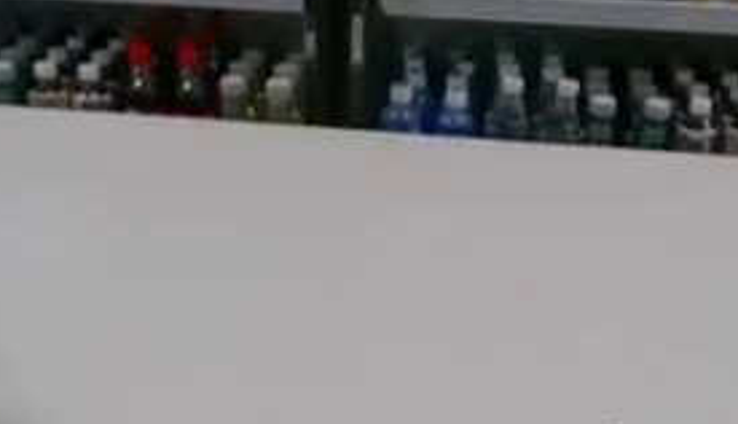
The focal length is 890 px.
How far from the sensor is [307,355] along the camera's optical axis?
390mm

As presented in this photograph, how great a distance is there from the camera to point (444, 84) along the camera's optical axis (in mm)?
1408

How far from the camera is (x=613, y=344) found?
39.8 centimetres

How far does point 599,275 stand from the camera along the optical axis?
0.450 m

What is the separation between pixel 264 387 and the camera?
369mm

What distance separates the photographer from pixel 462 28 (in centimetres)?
149.1

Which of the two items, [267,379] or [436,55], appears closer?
[267,379]

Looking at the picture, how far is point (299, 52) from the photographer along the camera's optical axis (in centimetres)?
147.9

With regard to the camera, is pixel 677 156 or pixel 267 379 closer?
pixel 267 379

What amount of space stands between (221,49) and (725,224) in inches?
42.64

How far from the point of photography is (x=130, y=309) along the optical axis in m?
0.419

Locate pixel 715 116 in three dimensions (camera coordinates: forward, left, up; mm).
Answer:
(1307, -517, 141)

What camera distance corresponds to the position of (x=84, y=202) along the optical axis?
514mm

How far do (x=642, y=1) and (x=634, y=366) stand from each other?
936mm

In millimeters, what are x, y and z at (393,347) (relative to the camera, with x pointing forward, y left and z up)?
(394, -11, -61)

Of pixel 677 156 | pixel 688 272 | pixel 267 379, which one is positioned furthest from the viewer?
pixel 677 156

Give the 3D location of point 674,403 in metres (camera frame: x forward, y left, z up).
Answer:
(0.361, -0.128, -0.080)

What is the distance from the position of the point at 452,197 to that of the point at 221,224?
13.4 centimetres

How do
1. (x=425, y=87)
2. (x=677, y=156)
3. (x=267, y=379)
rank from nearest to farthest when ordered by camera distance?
(x=267, y=379)
(x=677, y=156)
(x=425, y=87)

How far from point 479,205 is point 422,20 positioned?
1.023 metres

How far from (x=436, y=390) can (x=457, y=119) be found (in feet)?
3.218

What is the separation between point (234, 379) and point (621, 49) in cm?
124.7
